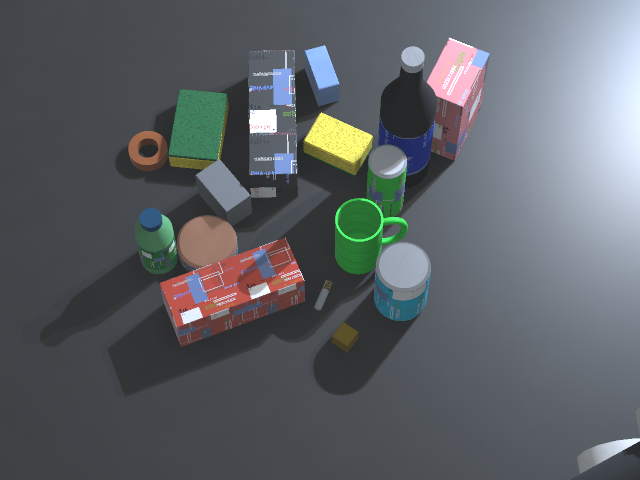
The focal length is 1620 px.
The z-distance from the camera to the box seen at (233, 291) is 2.2 m.
The segment joining the bottle seen at (409, 115) and the block seen at (345, 337) has a length of 0.3 m.
Seen from the camera, pixel (436, 309) lies at a depth of 2.3 m.
The estimated depth of the bottle seen at (409, 115) from the camera is 2.2 m.
The photo places the sponge seen at (198, 129) at a depth of 2.4 m.
